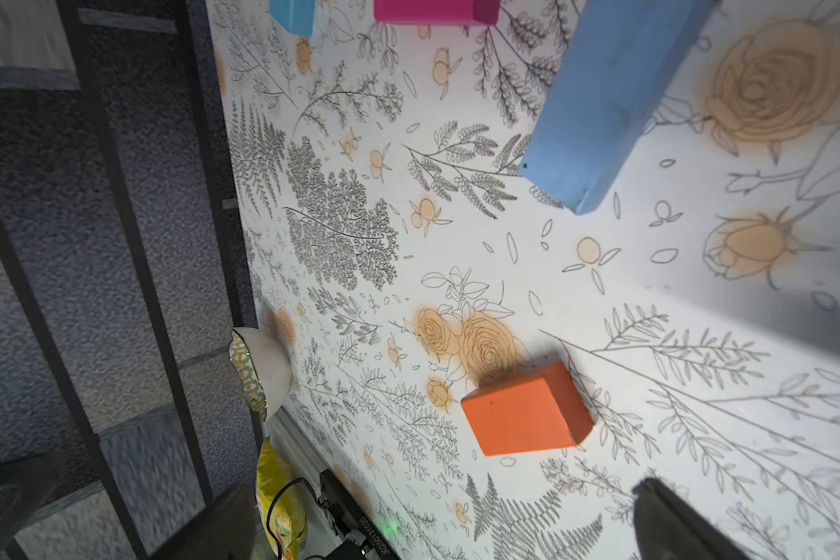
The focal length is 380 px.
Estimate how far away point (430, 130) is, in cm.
18.8
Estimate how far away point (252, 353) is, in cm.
41.9
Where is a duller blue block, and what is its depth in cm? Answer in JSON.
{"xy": [643, 18], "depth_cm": 10.3}
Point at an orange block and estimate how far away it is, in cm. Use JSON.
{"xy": [528, 412], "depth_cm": 16.8}
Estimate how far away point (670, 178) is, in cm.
12.0
